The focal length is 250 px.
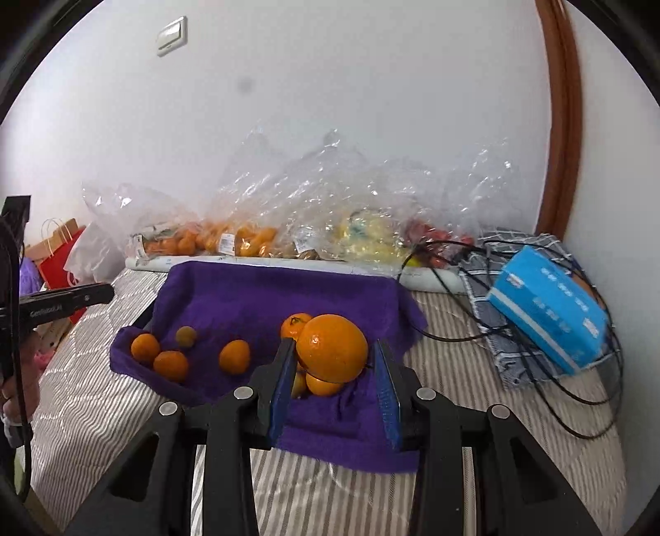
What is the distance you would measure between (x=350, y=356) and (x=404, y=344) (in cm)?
17.8

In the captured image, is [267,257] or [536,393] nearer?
[536,393]

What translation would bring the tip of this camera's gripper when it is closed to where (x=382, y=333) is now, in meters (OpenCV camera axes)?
(0.047, 0.017, 0.119)

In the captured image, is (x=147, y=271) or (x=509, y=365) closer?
(x=509, y=365)

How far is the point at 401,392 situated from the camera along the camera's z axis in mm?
77

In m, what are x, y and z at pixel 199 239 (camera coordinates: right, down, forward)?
(-0.285, -0.087, 0.479)

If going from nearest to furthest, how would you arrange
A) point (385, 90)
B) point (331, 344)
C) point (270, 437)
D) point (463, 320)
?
point (270, 437), point (331, 344), point (463, 320), point (385, 90)

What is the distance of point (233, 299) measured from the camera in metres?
0.343

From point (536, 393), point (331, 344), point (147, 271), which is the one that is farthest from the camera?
point (147, 271)

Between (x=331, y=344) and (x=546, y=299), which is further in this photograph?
(x=546, y=299)

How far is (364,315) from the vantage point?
301mm

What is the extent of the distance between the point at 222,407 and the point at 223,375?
206 millimetres

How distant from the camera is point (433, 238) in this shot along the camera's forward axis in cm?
34.7

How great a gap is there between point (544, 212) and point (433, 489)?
58.3 centimetres

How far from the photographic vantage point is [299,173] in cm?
40.7

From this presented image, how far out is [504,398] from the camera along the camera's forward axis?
19.5 cm

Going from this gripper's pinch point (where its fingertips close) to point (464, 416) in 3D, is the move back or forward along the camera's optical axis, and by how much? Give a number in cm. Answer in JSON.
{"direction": "back", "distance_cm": 6.2}

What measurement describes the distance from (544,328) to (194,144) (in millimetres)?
661

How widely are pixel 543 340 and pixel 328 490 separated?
264 mm

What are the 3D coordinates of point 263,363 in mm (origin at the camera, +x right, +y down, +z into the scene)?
(-76, 88, 256)

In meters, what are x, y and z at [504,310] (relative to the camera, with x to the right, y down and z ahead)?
(0.198, 0.035, 0.248)

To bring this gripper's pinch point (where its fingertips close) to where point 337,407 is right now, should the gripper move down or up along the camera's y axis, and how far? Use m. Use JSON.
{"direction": "down", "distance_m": 0.076}

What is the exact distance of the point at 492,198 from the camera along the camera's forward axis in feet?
1.145

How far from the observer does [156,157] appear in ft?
1.439

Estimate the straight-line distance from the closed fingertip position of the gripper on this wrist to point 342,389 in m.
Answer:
0.110

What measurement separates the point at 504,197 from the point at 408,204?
0.238m

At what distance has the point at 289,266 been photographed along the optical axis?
1.161 feet
